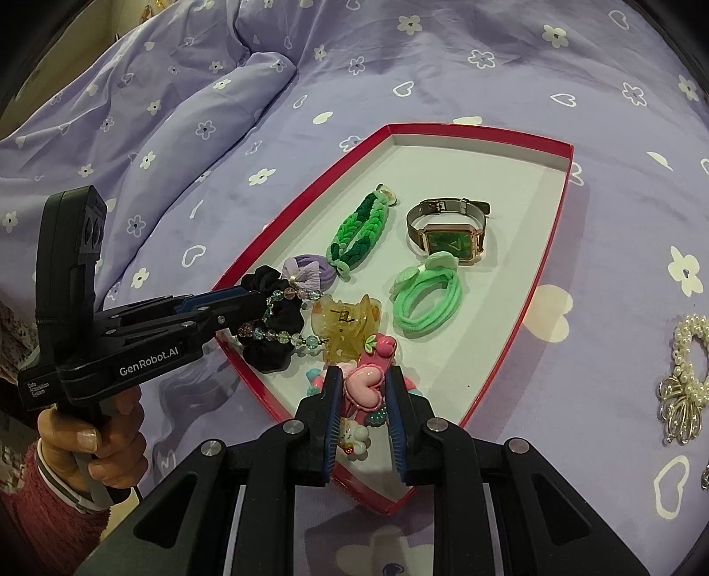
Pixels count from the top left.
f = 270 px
(1) In this picture, how far from the camera is the spot at (499, 177)? Round it. Spell it out.
Solution: twenty centimetres
(2) which of the spot at (372, 538) and the spot at (357, 290) does the camera see from farther away
Solution: the spot at (357, 290)
(3) Tell me the distance from the viewpoint to the spot at (484, 145). Round it. Spell it out.
Solution: twenty-two centimetres
(4) Of the spot at (292, 79) and the spot at (305, 461), which is a longer way from the camera?
Solution: the spot at (292, 79)
(5) What distance is the spot at (383, 185) from the camera at? Round it. Spell it out.
Solution: twenty-two centimetres
